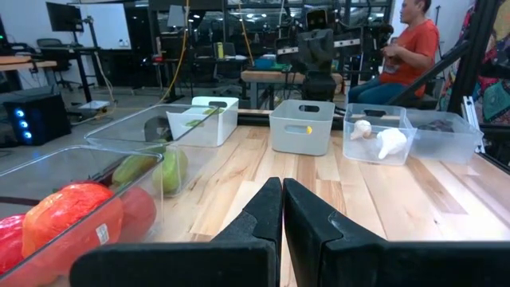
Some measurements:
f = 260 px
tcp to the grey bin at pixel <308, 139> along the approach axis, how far 0.414 meters
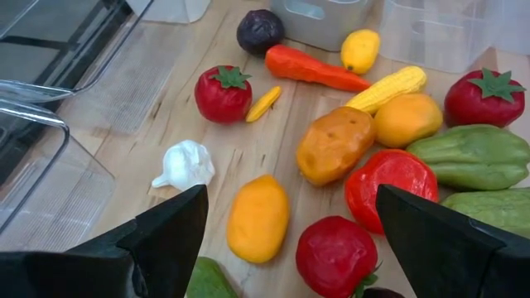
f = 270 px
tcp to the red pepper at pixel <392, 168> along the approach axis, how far 0.119 meters
